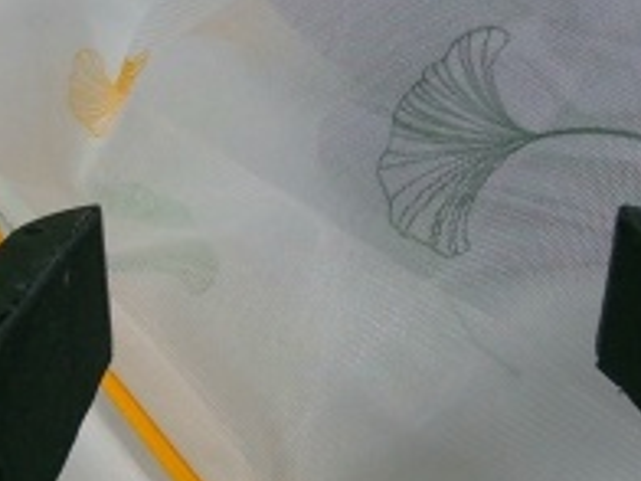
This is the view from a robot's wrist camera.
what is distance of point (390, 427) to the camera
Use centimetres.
Around 15.3 centimetres
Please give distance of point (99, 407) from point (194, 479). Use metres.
Around 0.028 metres
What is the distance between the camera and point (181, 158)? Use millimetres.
Around 201 millimetres
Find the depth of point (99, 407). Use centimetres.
Around 15.7 centimetres
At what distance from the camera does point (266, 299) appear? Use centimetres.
Around 17.3 centimetres
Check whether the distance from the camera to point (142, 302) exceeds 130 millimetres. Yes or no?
Yes
